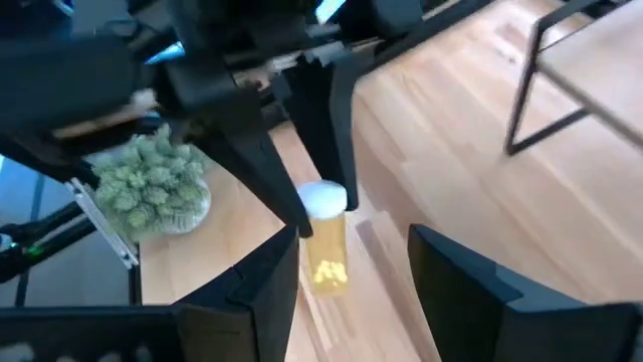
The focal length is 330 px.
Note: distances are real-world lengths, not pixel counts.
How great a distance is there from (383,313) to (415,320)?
1.31 inches

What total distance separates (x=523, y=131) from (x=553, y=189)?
80 mm

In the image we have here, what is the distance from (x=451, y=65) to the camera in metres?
0.467

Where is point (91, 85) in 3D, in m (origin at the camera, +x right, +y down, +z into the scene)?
(-0.068, -0.027, 0.092)

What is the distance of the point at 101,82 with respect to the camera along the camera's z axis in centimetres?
9.3

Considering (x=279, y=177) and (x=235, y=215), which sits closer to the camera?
(x=279, y=177)

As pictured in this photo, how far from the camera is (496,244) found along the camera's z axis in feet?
1.110

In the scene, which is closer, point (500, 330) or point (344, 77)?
point (500, 330)

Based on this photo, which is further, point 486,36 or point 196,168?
point 486,36

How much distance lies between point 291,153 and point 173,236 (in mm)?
218

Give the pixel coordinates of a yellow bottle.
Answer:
(327,255)

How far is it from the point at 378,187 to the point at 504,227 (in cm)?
14.9

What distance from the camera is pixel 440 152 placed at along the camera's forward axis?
1.343 ft

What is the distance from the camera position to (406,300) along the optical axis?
1.123ft

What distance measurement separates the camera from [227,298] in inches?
2.37

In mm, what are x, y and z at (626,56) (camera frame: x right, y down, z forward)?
(215, -90, 233)

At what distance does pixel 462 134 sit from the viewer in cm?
41.1

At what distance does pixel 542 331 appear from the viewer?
1.95 inches
